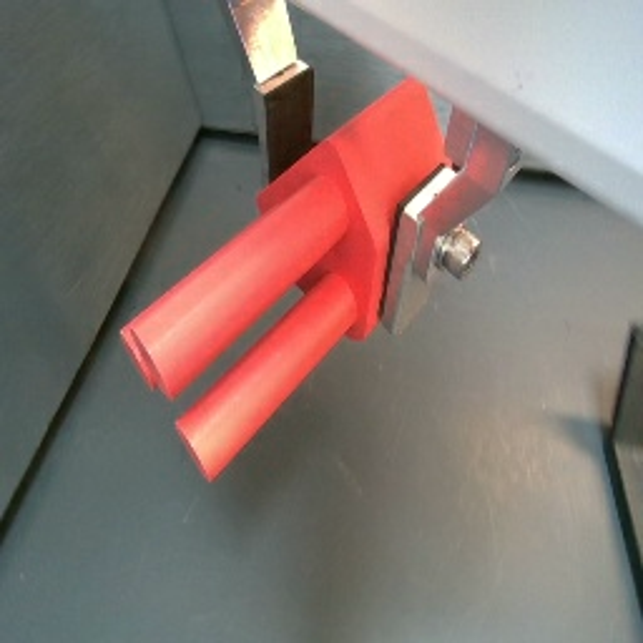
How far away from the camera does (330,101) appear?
0.276 metres

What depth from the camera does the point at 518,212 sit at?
0.255 metres

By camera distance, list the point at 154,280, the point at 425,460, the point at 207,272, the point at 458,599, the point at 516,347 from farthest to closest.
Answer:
the point at 154,280 > the point at 516,347 > the point at 425,460 > the point at 458,599 > the point at 207,272

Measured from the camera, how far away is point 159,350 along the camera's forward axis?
0.094 m

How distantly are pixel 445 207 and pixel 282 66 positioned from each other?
0.258 ft

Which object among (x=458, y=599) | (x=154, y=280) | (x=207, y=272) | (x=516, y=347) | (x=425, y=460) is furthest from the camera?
(x=154, y=280)

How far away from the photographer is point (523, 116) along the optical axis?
0.198 ft

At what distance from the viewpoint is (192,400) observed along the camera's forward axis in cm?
19.1

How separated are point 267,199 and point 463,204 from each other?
0.071 metres

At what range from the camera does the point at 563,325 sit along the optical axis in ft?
0.693

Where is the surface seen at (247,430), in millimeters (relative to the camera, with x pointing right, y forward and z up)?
(-20, 115, -23)

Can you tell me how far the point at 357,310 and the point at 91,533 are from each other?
0.427ft

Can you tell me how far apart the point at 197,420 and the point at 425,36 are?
8.8 centimetres

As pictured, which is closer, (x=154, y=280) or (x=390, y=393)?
(x=390, y=393)

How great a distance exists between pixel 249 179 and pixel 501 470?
20.5 centimetres

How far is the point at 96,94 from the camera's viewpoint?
229 mm

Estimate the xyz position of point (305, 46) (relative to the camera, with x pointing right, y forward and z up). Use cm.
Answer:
(-0.6, 27.5, 14.7)

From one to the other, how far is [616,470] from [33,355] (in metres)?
0.261

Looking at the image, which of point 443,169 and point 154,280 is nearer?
point 443,169

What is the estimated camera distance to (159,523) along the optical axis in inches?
6.44

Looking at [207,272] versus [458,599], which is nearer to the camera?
[207,272]

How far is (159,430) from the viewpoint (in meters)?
0.184

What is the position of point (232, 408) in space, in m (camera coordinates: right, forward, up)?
(-0.023, 0.113, -0.018)
